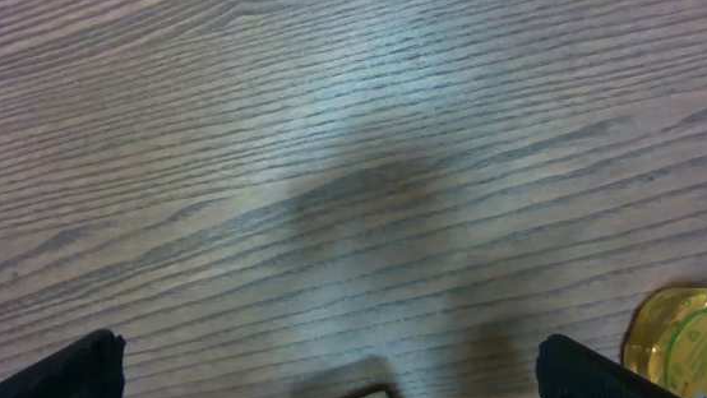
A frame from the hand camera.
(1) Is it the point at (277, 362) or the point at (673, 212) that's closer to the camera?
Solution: Should be the point at (673, 212).
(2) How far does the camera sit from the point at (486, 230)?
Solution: It's about 192 mm away.
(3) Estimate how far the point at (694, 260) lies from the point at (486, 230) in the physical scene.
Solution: It's about 90 mm.
